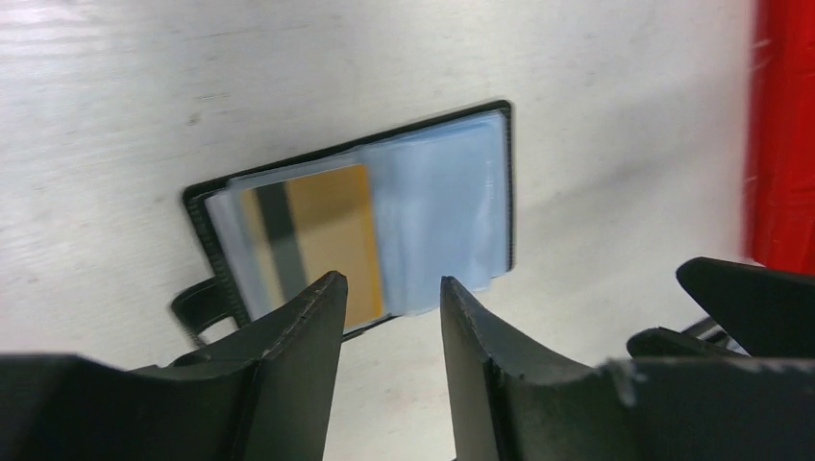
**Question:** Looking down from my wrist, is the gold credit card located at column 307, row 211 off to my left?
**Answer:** yes

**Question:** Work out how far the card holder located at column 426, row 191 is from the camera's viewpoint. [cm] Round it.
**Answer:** 20

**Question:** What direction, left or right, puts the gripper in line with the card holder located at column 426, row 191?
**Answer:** right

